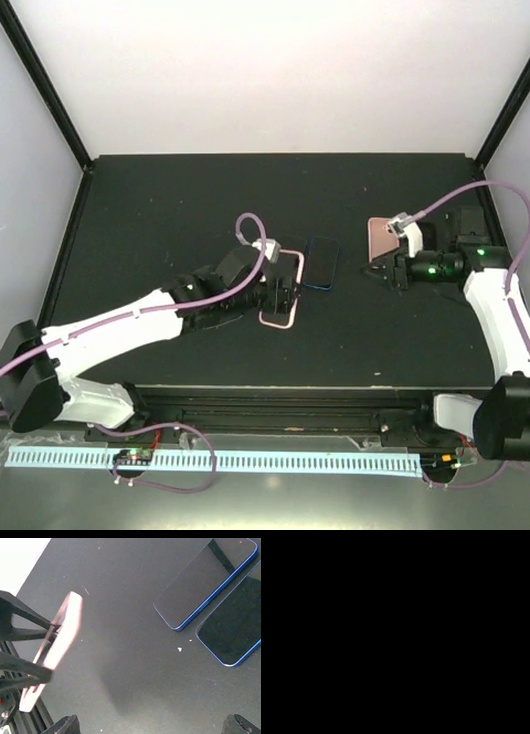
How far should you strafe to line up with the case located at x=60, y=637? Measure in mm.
left: 88
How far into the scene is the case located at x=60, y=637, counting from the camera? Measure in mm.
246
